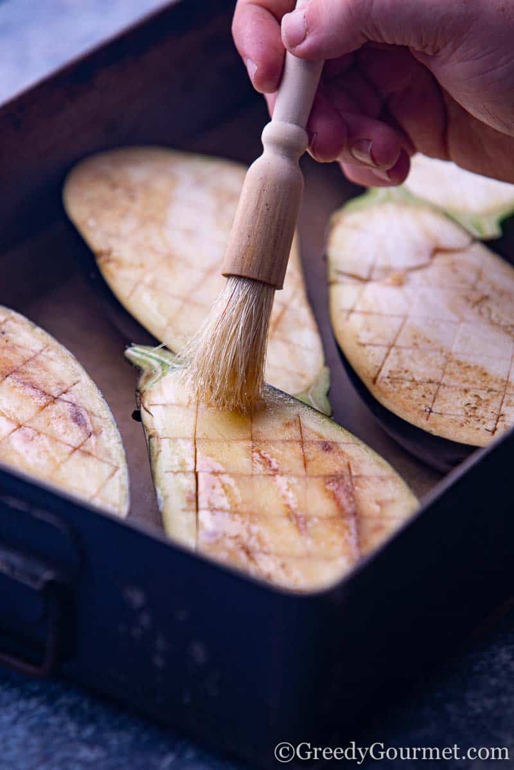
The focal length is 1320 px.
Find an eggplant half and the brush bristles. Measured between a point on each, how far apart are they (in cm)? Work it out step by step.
Eggplant half: pixel (265, 482), depth ≈ 51.8 cm
Brush bristles: pixel (232, 348), depth ≈ 53.3 cm
Difference in the image plane ≈ 5.5 cm
Depth difference = 53.3 − 51.8 = 1.5 cm
Straight-line distance = √(difference in the image plane² + depth difference²) = √(5.5² + 1.5²) = 5.7 cm
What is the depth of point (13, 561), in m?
0.466
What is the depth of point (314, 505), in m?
0.509
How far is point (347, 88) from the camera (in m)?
0.660
